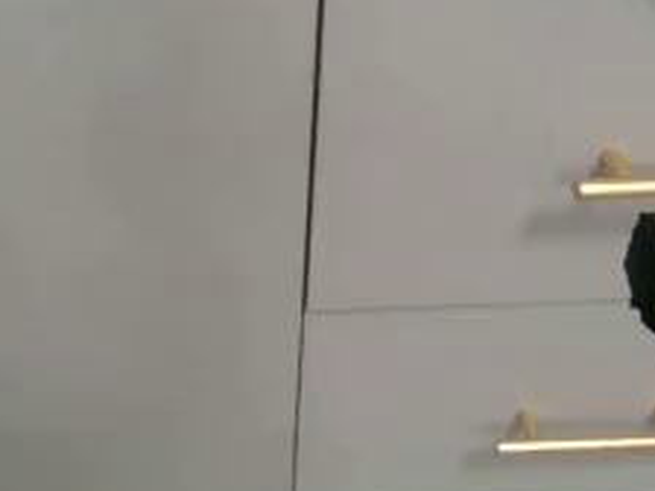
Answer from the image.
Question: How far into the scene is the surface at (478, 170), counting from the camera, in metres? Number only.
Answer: 0.534

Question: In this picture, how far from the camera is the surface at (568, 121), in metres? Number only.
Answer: 0.513

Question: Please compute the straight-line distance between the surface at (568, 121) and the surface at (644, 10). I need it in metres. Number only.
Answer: 0.067

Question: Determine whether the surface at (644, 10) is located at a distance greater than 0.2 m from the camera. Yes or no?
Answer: Yes

